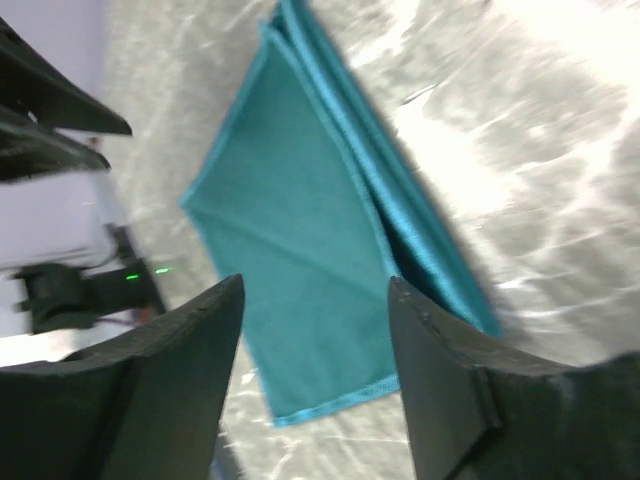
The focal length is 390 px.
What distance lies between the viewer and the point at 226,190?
0.351 m

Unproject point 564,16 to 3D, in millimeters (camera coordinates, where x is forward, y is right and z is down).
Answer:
(145, 88, -83)

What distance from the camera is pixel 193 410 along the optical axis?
0.313ft

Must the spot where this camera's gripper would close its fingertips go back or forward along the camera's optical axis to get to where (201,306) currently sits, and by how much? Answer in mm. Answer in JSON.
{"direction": "back", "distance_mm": 41}

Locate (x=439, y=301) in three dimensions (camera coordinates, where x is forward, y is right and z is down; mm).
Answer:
(191, 54, 31)

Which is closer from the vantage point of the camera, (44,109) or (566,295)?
(566,295)

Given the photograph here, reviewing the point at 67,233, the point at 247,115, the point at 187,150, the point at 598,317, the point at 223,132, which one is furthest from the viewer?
the point at 67,233

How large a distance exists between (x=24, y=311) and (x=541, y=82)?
55.8 cm

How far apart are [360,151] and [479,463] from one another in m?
0.167

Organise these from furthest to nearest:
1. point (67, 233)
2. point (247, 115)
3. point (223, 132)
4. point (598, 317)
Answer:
point (67, 233), point (223, 132), point (247, 115), point (598, 317)

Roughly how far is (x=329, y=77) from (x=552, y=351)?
0.584 ft

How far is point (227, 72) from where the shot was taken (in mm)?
325

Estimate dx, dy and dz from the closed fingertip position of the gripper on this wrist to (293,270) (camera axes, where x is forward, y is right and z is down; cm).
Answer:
(14.7, -2.0, 0.6)

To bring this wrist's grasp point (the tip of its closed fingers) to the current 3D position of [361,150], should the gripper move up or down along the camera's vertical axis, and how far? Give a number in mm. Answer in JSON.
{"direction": "up", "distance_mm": 65}

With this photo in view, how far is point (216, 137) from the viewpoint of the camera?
1.158 feet

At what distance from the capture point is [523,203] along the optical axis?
0.548ft

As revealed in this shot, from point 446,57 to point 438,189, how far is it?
62 mm

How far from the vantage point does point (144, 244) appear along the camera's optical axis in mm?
564

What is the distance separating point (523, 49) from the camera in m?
0.157

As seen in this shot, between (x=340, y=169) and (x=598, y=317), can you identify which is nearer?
(x=598, y=317)

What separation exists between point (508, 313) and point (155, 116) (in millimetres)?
434

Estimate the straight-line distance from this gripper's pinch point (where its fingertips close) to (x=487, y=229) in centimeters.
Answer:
8.8

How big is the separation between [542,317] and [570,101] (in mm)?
89

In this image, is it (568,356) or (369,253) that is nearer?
(568,356)

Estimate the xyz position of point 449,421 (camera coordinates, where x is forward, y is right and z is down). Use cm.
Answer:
(7.3, 2.3, 3.4)

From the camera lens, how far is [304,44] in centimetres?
22.8

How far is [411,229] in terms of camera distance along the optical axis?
0.192 meters
